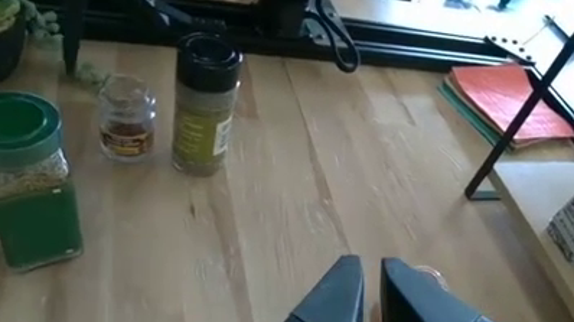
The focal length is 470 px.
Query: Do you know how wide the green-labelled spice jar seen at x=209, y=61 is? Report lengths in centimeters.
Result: Around 4.1 cm across.
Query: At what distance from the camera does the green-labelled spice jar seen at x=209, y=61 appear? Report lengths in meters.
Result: Its depth is about 0.319 m.
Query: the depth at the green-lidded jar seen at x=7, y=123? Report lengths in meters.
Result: Depth: 0.234 m.
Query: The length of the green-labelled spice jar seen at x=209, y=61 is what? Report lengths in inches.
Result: About 4.3 in.
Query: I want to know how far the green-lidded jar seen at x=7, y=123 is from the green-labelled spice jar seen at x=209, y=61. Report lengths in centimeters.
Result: Looks like 13.0 cm.
